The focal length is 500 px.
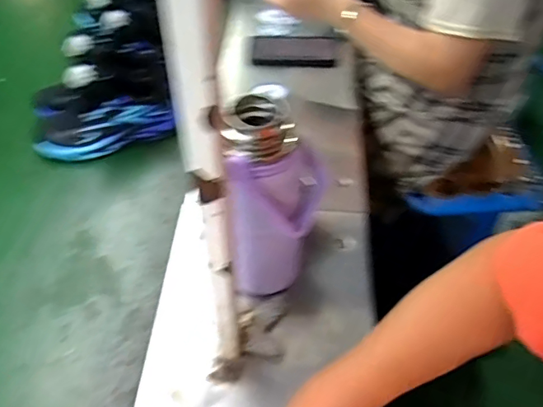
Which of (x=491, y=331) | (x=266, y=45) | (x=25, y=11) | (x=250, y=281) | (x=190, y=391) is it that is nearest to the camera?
(x=491, y=331)

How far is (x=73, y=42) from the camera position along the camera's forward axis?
74.9 centimetres

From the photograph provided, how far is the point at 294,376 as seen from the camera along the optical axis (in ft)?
1.711

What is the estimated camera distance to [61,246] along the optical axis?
63.8 cm

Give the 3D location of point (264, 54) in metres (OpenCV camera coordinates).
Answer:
(-0.013, -0.266, 0.887)

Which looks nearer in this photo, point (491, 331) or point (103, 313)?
point (491, 331)

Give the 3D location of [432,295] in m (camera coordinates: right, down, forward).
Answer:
(0.121, 0.069, 0.378)

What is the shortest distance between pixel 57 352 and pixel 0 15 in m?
0.844

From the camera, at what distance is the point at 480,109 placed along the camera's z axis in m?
0.828

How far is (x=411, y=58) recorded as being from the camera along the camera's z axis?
691mm

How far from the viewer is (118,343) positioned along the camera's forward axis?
21.95 inches

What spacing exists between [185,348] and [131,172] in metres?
0.308

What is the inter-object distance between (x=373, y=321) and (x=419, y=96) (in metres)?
0.448

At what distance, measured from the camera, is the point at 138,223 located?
0.670m

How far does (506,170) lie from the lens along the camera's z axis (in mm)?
934

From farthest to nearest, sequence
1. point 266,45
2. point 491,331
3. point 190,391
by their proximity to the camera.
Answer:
point 266,45 > point 190,391 > point 491,331

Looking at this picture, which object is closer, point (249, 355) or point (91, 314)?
point (249, 355)

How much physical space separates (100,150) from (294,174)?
40.6 cm

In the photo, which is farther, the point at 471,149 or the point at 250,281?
the point at 471,149

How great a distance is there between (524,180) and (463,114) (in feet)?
0.663

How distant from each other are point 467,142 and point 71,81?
654mm

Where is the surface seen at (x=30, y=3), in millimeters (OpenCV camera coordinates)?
(-521, -431, 1063)

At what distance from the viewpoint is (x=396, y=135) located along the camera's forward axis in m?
0.884
